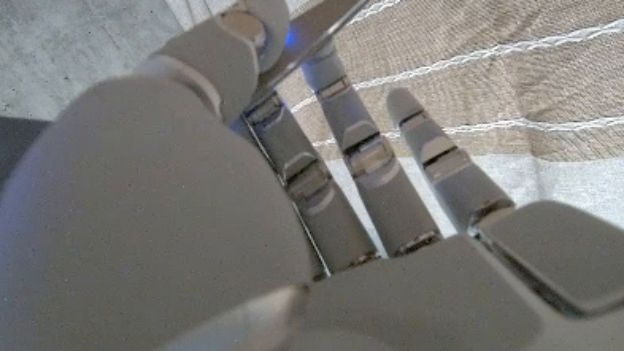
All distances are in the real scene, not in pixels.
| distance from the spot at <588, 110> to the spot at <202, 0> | 70.2 centimeters |
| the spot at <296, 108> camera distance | 80.3 centimeters |
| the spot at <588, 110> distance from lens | 41.4 centimeters |
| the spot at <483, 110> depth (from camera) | 51.6 centimeters |
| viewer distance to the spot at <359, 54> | 59.3 centimeters |
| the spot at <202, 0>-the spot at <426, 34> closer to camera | The spot at <426, 34> |
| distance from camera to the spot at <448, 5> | 45.1 centimeters |
